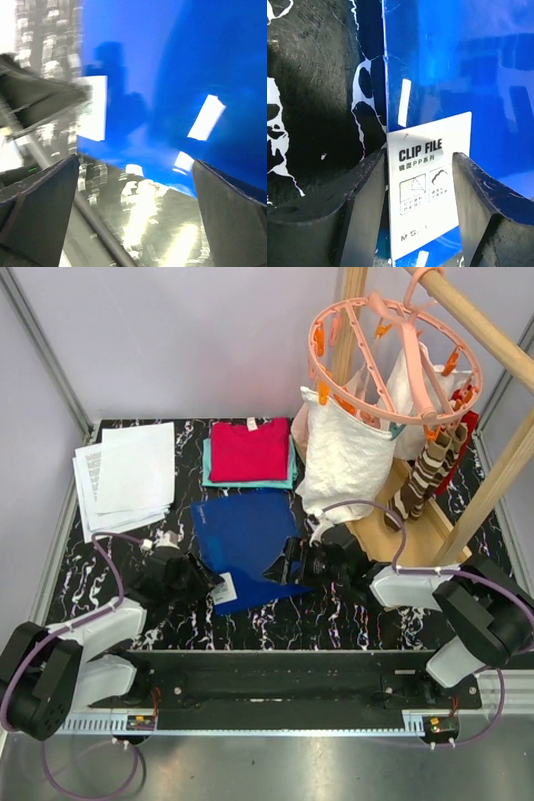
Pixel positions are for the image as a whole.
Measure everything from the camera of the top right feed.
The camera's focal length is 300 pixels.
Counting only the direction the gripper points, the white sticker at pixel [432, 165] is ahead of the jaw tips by 0.8 centimetres.
